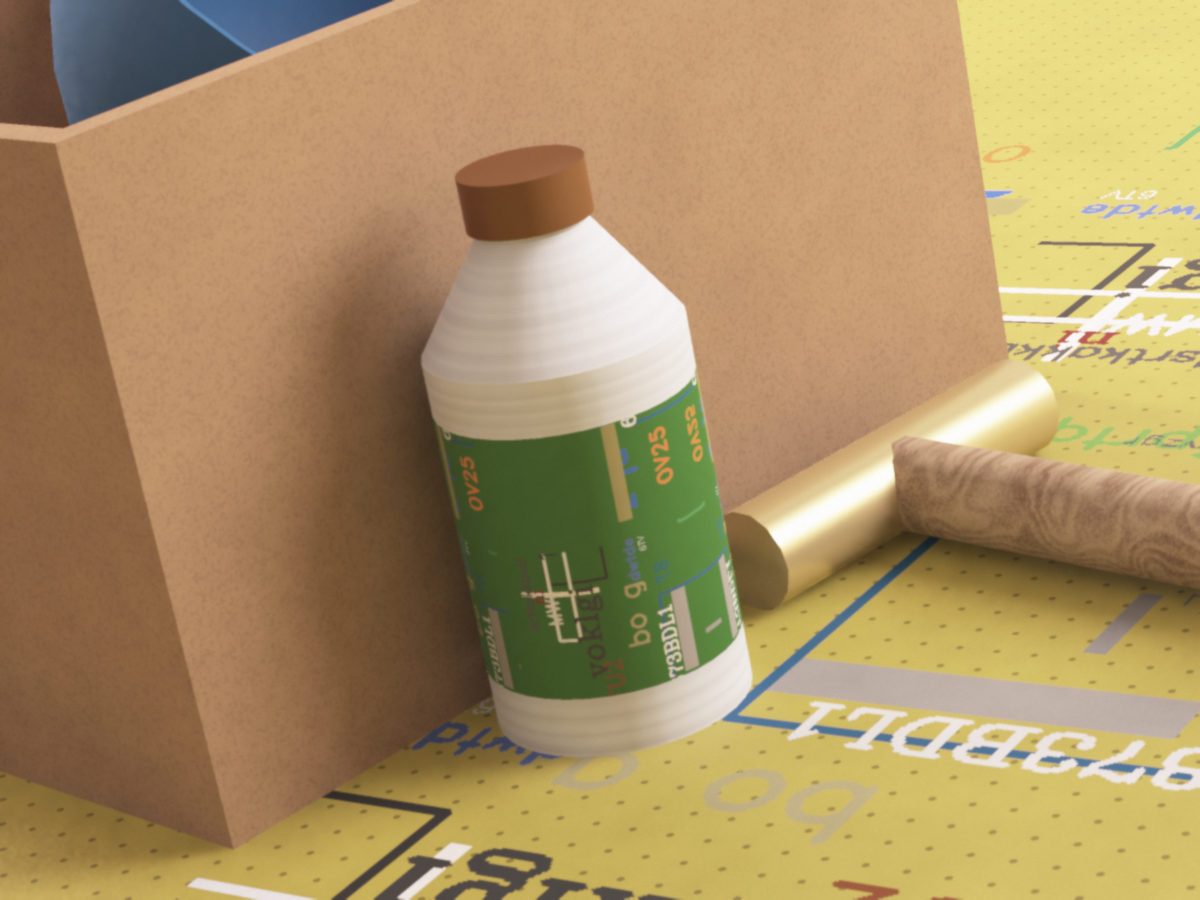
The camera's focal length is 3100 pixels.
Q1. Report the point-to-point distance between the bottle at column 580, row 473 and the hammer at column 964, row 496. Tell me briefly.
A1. Just about 12.7 centimetres.

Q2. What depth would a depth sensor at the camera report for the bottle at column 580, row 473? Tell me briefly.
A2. Roughly 69.7 centimetres.

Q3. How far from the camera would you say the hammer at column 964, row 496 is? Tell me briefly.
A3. Maybe 78.0 centimetres.

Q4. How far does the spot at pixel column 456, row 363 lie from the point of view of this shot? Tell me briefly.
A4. Approximately 70.0 centimetres.

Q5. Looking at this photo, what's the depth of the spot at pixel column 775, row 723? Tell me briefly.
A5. 72.2 centimetres or so.

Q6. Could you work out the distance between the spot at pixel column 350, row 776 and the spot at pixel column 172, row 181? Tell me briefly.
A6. ~15.2 centimetres

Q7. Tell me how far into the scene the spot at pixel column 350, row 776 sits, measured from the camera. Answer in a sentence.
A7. The camera is 73.5 centimetres from the spot at pixel column 350, row 776.

